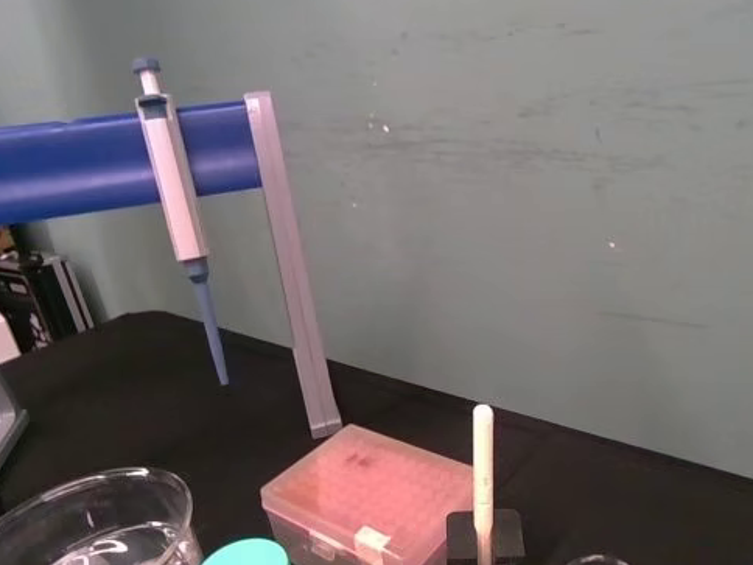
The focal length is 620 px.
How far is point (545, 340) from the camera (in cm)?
82.3
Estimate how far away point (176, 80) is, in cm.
105.7
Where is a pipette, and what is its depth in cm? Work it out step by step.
Location: (157, 114)
Edge pixels: (143, 57), (225, 385)
Size in pixels = √((225 − 143)² + (385 − 57)²) = 338 px
Physical size ≈ 24.7 cm
Distance = focal length × physical size / size in pixels = 620 × 24.7 / 338 = 45.3 cm
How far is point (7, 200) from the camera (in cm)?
43.3
